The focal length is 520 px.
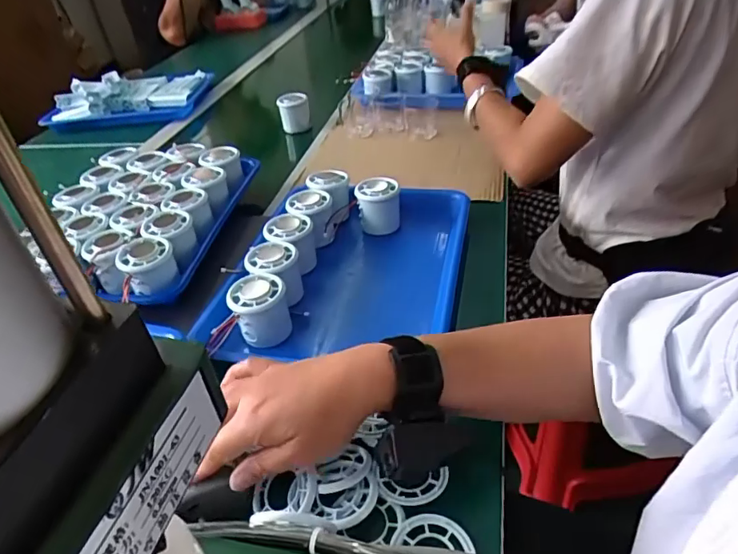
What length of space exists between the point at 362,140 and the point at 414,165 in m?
0.136

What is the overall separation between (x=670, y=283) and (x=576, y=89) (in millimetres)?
328

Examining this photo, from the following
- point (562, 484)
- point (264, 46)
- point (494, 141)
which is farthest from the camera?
point (264, 46)

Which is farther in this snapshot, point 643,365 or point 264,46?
point 264,46

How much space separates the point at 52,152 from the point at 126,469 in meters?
1.081

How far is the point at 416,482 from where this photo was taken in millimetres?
381

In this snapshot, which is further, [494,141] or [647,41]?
[494,141]

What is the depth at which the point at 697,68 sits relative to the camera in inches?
24.00

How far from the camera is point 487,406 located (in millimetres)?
383

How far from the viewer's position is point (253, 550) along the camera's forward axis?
0.320 metres

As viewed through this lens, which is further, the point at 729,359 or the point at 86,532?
the point at 729,359

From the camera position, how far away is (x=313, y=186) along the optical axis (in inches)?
26.20

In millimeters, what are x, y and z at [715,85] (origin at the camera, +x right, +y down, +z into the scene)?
(421, -233, 626)

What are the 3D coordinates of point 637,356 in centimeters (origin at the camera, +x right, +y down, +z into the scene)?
(18.0, 5.3, 34.6)

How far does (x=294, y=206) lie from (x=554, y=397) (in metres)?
0.382

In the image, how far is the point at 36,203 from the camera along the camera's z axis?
5.02 inches

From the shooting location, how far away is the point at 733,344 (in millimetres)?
279

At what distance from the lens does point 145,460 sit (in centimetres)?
14.9

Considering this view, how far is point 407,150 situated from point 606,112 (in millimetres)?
430

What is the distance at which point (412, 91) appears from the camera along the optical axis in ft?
3.364

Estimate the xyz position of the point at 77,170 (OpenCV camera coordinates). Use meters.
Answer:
(-0.591, -0.216, 1.044)

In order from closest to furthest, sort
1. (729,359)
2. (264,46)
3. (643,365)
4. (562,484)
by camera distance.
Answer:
1. (729,359)
2. (643,365)
3. (562,484)
4. (264,46)
